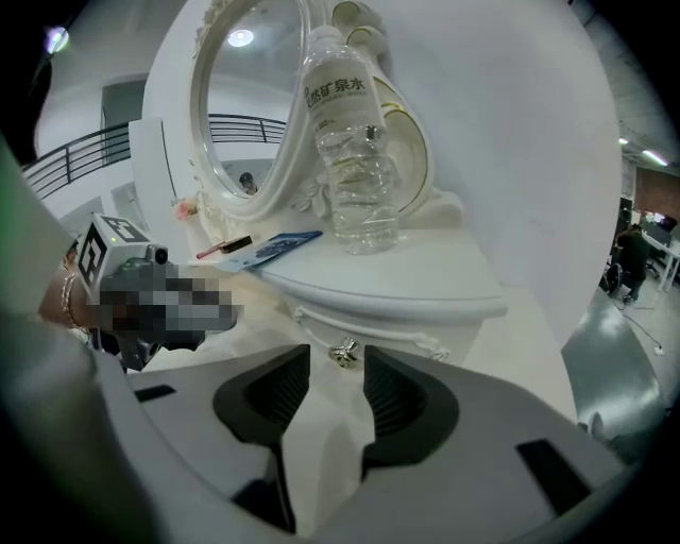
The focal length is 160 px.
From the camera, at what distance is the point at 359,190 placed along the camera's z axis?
12.0cm

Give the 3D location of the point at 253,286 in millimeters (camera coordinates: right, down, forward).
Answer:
(-198, 40, 346)

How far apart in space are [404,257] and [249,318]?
0.256 m

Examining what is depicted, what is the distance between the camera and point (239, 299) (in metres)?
0.310

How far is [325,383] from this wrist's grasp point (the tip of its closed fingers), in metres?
0.066

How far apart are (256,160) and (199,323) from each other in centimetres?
488.7

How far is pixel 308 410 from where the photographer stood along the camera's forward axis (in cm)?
11.6

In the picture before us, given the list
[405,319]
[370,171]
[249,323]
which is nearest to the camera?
[405,319]

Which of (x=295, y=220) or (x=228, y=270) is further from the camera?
(x=295, y=220)

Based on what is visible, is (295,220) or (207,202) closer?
(295,220)

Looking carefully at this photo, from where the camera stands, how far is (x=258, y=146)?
3502 mm

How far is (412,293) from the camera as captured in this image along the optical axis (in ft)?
0.274

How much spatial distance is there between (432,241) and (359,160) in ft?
0.329

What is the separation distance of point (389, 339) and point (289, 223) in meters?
0.266

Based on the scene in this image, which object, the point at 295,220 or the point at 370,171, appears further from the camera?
the point at 295,220

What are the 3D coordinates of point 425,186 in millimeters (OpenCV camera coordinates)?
(94, -89, 151)

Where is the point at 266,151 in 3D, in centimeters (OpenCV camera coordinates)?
(-199.7, -323.8, 362.1)

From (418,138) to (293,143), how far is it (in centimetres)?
16.1

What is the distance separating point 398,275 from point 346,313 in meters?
0.043

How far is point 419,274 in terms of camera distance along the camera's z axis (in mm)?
99

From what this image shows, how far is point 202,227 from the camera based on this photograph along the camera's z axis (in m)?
0.506

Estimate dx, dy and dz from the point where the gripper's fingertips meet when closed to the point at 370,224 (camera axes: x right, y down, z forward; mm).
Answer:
(34, -90, 25)

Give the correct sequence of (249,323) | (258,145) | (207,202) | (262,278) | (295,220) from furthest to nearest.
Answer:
(258,145), (207,202), (295,220), (249,323), (262,278)

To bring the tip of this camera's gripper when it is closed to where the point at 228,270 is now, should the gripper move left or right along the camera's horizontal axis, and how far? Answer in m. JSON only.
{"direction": "left", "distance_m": 0.134}

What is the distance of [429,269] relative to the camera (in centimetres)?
10.2

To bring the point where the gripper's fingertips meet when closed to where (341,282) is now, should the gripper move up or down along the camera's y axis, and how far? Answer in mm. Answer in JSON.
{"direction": "up", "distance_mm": 44}

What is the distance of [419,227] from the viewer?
0.179 m
